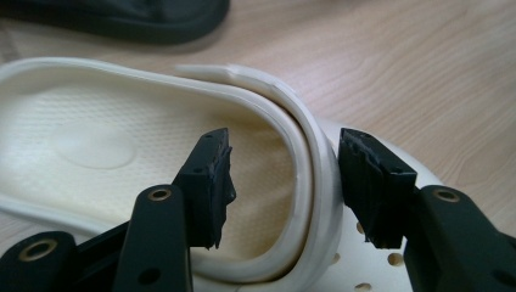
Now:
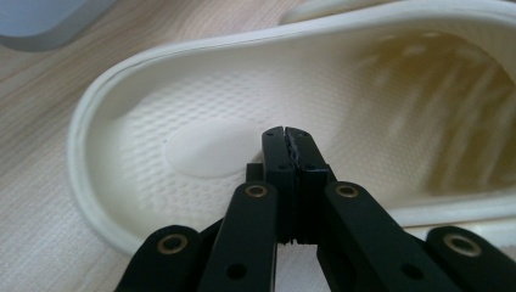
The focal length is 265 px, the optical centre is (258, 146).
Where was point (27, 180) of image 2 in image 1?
[262, 53]
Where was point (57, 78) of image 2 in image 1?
[286, 12]
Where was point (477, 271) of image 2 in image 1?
on the gripper
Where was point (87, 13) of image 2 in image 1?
out of view
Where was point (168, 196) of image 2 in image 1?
[324, 94]
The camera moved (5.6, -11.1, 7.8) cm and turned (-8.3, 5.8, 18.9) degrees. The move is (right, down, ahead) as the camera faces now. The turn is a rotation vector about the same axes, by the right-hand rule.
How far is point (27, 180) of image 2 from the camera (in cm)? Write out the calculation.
Same point in image 1: (262, 53)
Lens distortion: small
With the camera's turn undone = (262, 53) rotated by (8.3, -5.8, -18.9) degrees = (196, 15)
Parallax in x = 196 - 27 = 169 px
Pixels from centre = 196 - 258 = -62 px
Depth = (focal length · move right - pixels from centre · move ahead) / parallax = (265 · 5.6 - (-62) · 7.8) / 169 = (1484 - (-483.6)) / 169 = 1967.6 / 169 = 11.6 cm
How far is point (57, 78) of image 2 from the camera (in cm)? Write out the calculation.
Same point in image 1: (286, 12)
Lens distortion: small
With the camera's turn undone = (286, 12) rotated by (8.3, -5.8, -18.9) degrees = (205, -38)
Parallax in x = 205 - 57 = 148 px
Pixels from centre = 205 - 258 = -53 px
Depth = (focal length · move right - pixels from centre · move ahead) / parallax = (265 · 5.6 - (-53) · 7.8) / 148 = (1484 - (-413.4)) / 148 = 1897.4 / 148 = 12.8 cm
